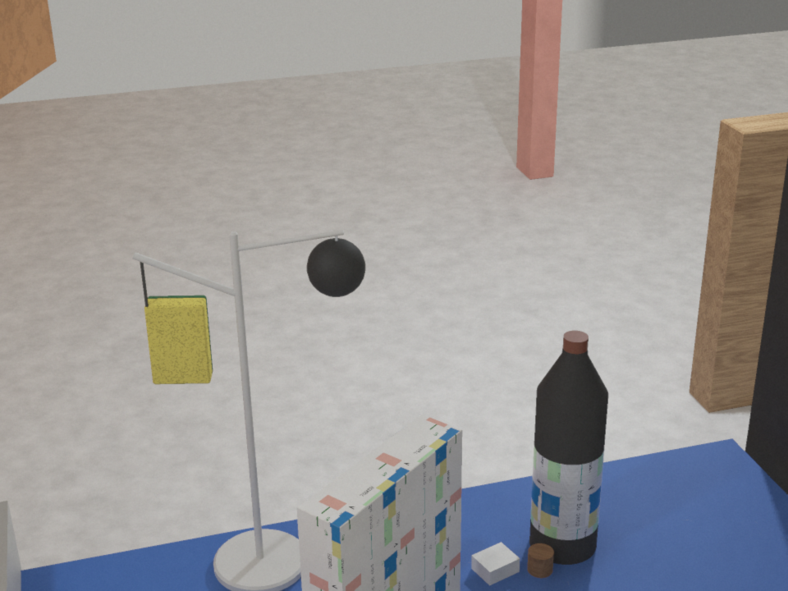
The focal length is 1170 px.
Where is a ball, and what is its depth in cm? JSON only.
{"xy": [336, 268], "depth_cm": 129.2}
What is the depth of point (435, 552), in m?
1.312
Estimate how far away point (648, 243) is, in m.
3.876
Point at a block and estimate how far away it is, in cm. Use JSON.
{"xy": [495, 563], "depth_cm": 148.1}
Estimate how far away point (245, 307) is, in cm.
350.6
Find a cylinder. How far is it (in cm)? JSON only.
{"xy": [540, 561], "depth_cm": 147.5}
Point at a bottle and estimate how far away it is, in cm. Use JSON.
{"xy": [569, 454], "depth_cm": 143.3}
